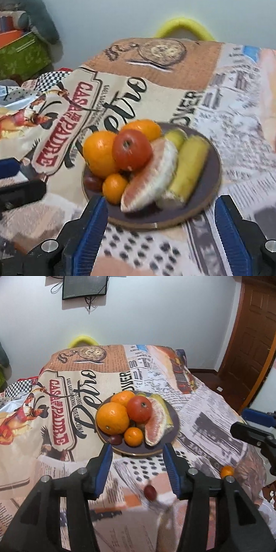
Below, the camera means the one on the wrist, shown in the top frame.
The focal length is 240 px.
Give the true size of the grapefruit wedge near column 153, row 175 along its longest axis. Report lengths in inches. 3.8 in.
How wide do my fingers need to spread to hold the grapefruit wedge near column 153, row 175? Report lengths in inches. Just about 1.5 in.
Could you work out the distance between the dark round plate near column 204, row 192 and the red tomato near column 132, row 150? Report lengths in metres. They're about 0.103 m apart.
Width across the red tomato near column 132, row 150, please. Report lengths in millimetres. roughly 47 mm
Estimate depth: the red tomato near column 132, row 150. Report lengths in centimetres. The camera is 26.5 cm from the red tomato near column 132, row 150.
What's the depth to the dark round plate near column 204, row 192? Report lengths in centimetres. Approximately 28.5 cm.
